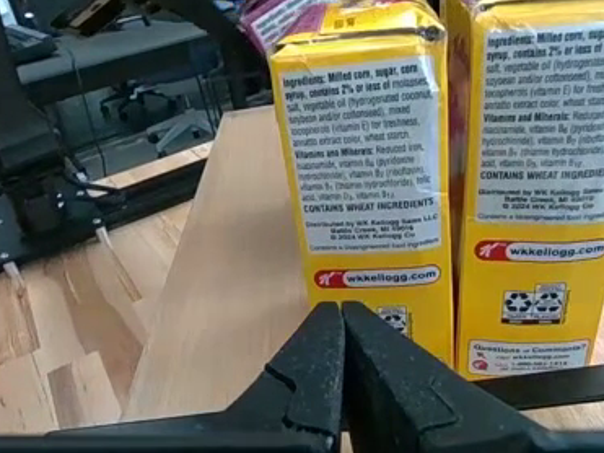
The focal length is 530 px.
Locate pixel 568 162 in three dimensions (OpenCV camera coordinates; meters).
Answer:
(0.064, -0.015, 0.127)

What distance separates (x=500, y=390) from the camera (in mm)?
143

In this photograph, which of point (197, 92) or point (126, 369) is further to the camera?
point (197, 92)

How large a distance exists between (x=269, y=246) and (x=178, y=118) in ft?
11.018

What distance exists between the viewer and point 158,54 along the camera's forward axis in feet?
3.338

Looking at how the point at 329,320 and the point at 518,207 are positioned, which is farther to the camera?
the point at 518,207

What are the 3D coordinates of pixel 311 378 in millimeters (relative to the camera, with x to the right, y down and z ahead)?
(1, 20, 71)

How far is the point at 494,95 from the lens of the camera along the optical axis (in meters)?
0.124

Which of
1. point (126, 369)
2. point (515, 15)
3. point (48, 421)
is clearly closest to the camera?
point (515, 15)

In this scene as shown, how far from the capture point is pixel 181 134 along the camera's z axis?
131.90 inches

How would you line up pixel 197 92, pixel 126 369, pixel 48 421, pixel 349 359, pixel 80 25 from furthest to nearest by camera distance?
pixel 197 92, pixel 126 369, pixel 48 421, pixel 80 25, pixel 349 359

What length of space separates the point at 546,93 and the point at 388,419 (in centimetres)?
8.8

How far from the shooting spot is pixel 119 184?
77.5cm

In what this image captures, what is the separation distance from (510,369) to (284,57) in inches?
4.43

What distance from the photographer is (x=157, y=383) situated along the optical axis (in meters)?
0.208

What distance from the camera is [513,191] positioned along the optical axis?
0.436 ft

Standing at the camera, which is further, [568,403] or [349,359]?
[568,403]

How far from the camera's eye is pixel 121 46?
1038mm

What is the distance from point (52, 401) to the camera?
1.362 ft

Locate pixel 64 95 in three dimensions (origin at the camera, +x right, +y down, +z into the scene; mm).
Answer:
(-434, -239, 957)

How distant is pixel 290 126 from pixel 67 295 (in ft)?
1.614

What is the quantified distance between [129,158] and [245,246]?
3.105m

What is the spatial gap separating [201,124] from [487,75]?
337.3cm
